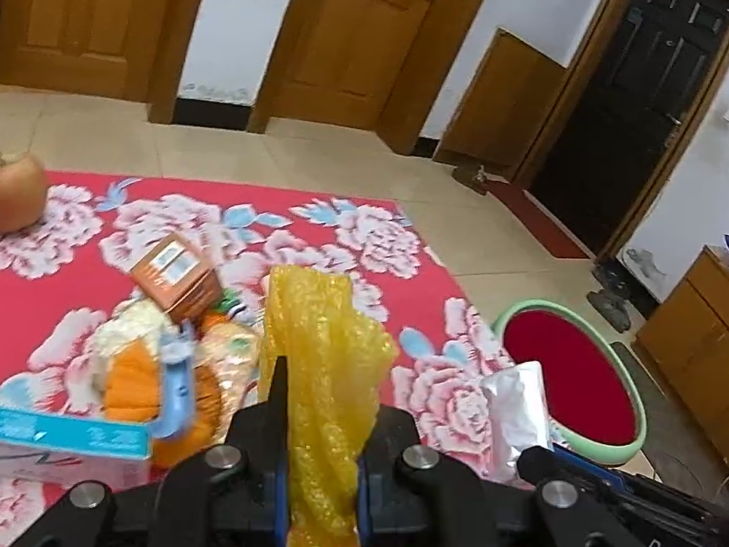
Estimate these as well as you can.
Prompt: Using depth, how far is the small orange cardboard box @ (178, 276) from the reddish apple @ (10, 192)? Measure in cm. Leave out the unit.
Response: 16.6

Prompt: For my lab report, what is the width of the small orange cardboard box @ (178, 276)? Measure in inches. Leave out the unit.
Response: 2.2

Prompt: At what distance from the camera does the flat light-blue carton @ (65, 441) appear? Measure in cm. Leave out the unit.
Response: 16.8

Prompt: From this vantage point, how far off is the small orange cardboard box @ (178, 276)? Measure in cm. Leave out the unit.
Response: 27.5

